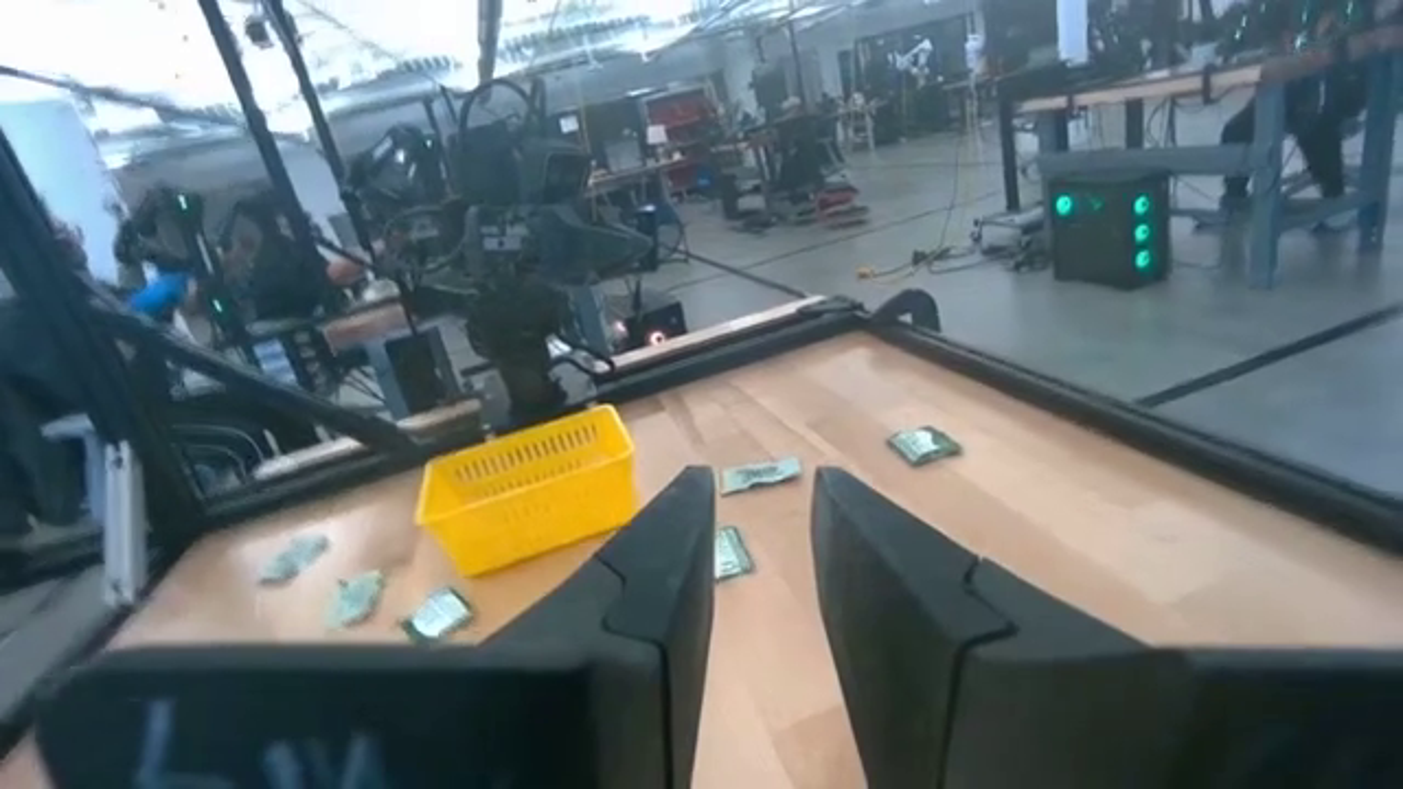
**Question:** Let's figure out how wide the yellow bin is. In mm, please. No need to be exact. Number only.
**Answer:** 145

